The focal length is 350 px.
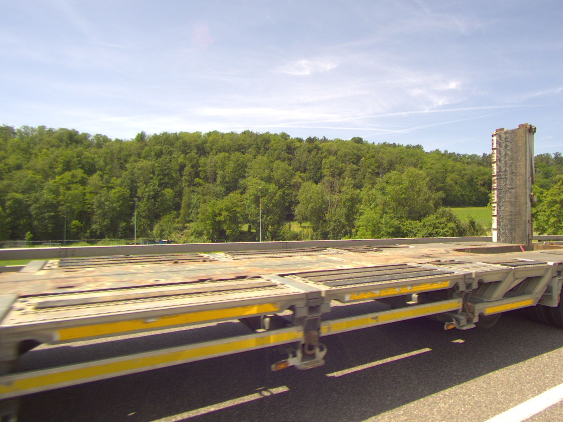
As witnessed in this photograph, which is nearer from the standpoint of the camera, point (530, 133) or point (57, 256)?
point (57, 256)

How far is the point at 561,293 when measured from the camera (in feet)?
14.5

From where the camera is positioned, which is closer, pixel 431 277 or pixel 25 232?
pixel 25 232

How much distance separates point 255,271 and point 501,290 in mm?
2743

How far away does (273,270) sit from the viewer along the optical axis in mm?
3294

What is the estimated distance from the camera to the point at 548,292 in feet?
13.7

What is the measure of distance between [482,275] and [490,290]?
0.49 m

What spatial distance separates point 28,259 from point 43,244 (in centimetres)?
10

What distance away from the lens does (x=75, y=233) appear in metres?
2.00

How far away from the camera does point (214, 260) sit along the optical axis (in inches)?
153

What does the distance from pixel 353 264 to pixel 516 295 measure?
1.90 metres

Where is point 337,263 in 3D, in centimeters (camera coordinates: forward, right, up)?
(386, 63, -57)

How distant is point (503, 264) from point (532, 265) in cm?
51

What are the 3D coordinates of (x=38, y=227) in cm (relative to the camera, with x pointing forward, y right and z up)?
(188, -129, -8)

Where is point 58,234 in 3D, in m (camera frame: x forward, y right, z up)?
(1.95, -1.23, -0.12)

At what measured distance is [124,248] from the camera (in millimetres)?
1964

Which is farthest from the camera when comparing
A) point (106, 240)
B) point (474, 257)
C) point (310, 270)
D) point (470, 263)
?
point (474, 257)

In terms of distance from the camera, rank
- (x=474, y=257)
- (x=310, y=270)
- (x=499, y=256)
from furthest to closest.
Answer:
(x=499, y=256) > (x=474, y=257) > (x=310, y=270)

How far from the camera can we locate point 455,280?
127 inches

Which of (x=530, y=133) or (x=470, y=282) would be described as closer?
(x=470, y=282)

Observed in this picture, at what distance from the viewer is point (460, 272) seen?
11.0 feet

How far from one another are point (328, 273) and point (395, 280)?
635 millimetres

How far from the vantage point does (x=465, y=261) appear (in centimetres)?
401
